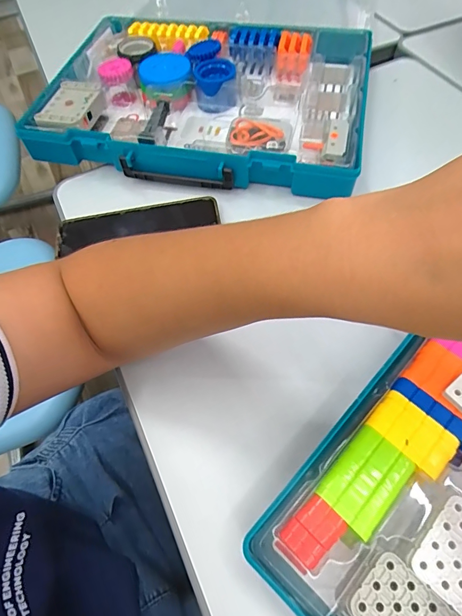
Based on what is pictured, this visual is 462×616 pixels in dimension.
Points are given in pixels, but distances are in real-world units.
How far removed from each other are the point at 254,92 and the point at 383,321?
430 mm

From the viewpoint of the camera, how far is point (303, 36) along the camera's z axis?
1.473 ft

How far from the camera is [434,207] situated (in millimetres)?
137

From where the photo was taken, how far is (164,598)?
35.6cm

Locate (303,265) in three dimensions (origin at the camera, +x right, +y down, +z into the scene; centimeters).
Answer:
(3.0, -1.8, 15.9)

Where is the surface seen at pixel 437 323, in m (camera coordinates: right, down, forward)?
(0.078, 0.006, 0.145)

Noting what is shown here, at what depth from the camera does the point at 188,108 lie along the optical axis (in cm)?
44.9

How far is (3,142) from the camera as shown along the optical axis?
840mm

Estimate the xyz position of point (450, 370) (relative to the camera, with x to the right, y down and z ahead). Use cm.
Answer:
(14.6, 4.2, 25.7)

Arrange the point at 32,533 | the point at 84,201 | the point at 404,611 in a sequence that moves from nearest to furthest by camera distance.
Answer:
1. the point at 404,611
2. the point at 32,533
3. the point at 84,201

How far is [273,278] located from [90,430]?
387 mm

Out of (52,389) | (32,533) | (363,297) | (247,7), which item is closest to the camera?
(363,297)

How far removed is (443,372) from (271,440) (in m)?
0.13

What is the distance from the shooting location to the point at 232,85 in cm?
42.7

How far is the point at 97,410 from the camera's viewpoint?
478mm

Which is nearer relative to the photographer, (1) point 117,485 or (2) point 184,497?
(2) point 184,497

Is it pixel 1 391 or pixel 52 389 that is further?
pixel 52 389

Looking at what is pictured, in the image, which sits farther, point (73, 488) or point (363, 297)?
point (73, 488)

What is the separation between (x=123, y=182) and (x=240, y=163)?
0.14 metres

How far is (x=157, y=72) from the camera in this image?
432 mm

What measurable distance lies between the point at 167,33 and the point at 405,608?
0.58 metres

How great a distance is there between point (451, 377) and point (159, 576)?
321 mm

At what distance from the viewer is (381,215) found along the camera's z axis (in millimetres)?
147
